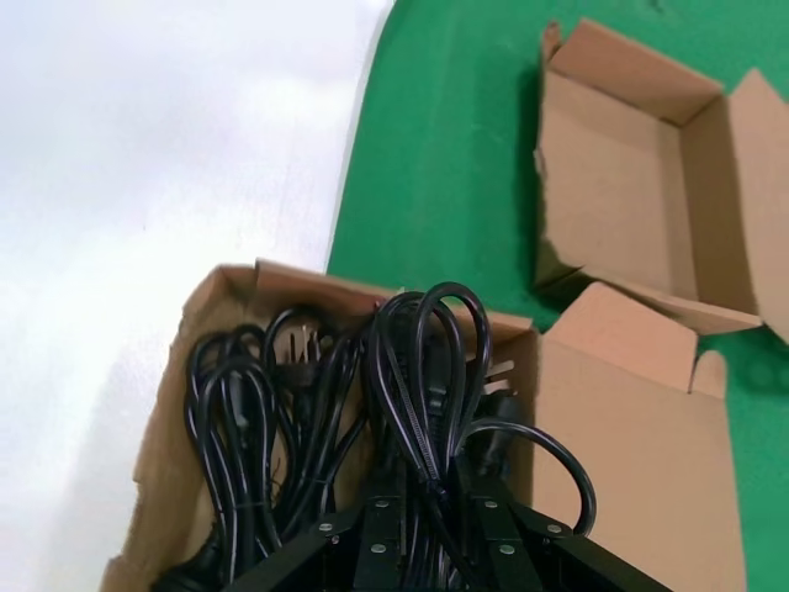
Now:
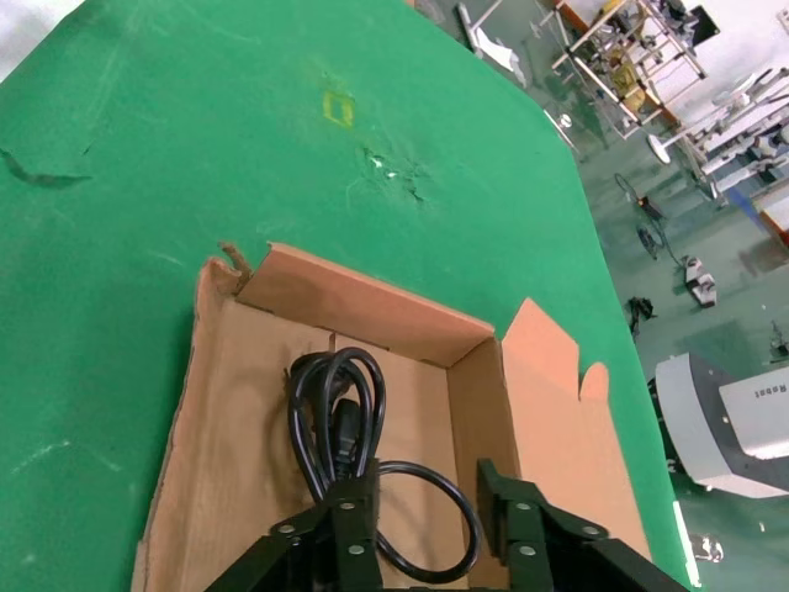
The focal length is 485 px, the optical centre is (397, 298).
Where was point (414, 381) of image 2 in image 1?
[656, 132]
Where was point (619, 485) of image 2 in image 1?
out of view
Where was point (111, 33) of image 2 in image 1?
out of view
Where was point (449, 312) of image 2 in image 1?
[689, 70]
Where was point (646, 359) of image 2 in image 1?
out of view
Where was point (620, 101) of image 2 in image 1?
out of view
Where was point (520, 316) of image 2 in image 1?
[747, 80]
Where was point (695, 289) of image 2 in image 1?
out of view
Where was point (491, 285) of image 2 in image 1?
[718, 77]
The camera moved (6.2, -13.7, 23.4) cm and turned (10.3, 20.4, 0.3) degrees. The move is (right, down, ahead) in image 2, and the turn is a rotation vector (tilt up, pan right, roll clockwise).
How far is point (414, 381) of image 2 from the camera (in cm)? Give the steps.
In image 1: (656, 132)
Lens distortion: small
Corrected for the turn = (656, 132) rotated by (-10.3, -20.4, -0.3) degrees = (456, 237)
Shift in y = 237 − 381 = -144 px
Pixels from centre = 237 − 298 = -61 px
Depth = (focal length × move down − pixels from centre × move ahead) / shift = (485 × (-13.7) − (-61) × 23.4) / (-144) = (-6644.5 − (-1427.4)) / (-144) = -5217.1 / (-144) = 36.2 cm
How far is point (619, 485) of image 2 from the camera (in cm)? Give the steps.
In image 1: out of view, so can't triangulate
Depth by eye ≈ 44.4 cm
